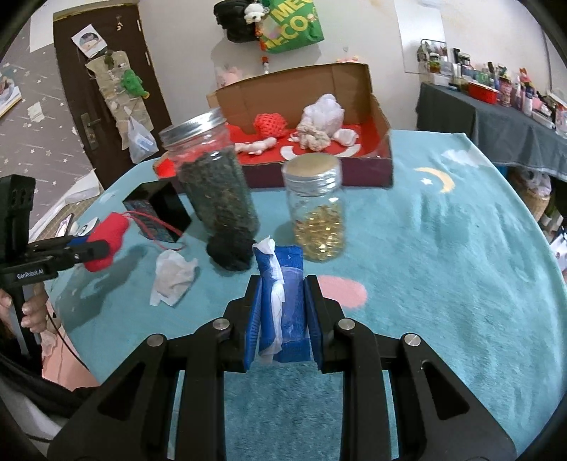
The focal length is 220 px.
**Question:** Am I right that the point at (377, 303) is closer to the camera than the blue tissue pack seen at (283, 304), or not?
**Answer:** no

**Question:** Looking at this photo, what's the depth of the point at (380, 211)? Reply in plain English.
**Answer:** The point at (380, 211) sits about 206 mm away.

**Question:** Let me know the depth of the point at (248, 128). Reply in plain English.
**Answer:** About 494 mm.

**Question:** Give me the depth of the point at (234, 256). Reply in plain English.
**Answer:** I'd estimate 174 mm.

**Question:** Which is the more faraway one, the point at (207, 126) or the point at (309, 256)? Reply in plain English.
**Answer:** The point at (309, 256) lies farther out.

**Question:** From this vantage point, how far off is the point at (432, 106)? Reply in plain English.
**Answer:** Estimated at 763 mm.

**Question:** Please determine how far apart the blue tissue pack seen at (283, 304) and the point at (380, 211) are. Reply in plain English.
**Answer:** Best guess: 150 mm.

